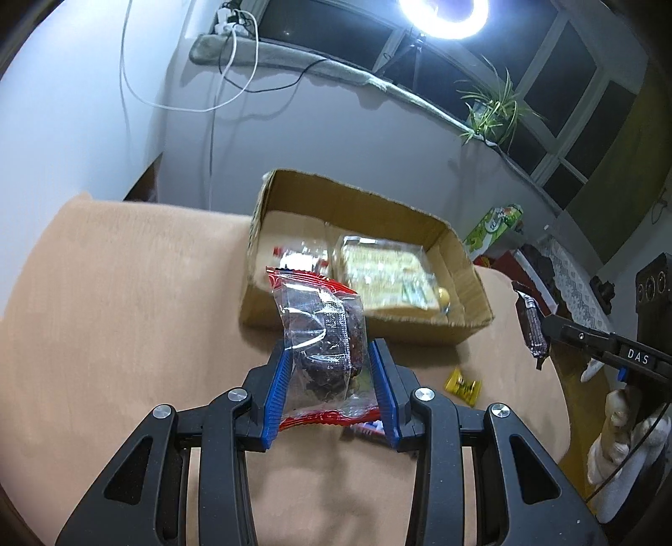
(1) At what distance from the camera does the surface at (526,415) appear, in mm? A rough figure will do.
Solution: 252
(2) which one closer to camera, the surface at (119,339) or the surface at (265,81)?
Solution: surface at (119,339)
(3) what is distance of the surface at (359,83) to the camera
Answer in mm. A rough figure will do.
Solution: 479
